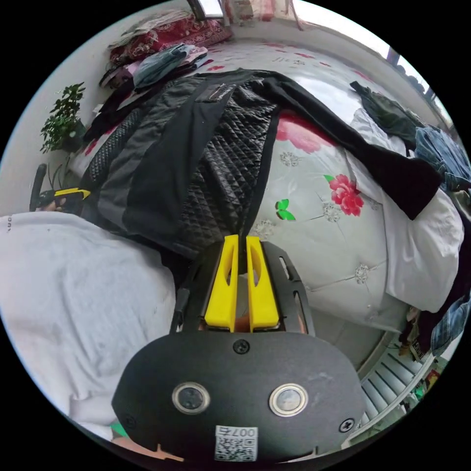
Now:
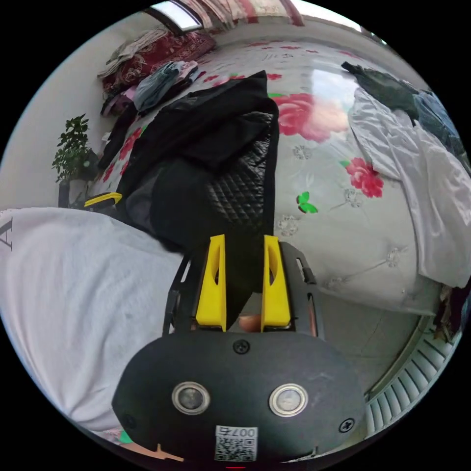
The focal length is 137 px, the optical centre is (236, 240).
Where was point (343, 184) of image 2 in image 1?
[323, 198]
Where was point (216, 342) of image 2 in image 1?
on the gripper
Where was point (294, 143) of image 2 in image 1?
[282, 149]
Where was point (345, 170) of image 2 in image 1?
[328, 184]
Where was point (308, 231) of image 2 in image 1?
[282, 238]
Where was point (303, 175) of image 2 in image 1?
[286, 182]
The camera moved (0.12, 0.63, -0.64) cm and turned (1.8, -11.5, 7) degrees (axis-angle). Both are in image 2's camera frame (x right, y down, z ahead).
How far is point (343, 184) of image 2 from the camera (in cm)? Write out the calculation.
In image 1: (323, 198)
Lens distortion: too large to triangulate
Depth: about 22.8 cm
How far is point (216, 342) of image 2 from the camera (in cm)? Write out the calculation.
In image 1: it moves with the camera, so can't triangulate
Depth: about 4.5 cm
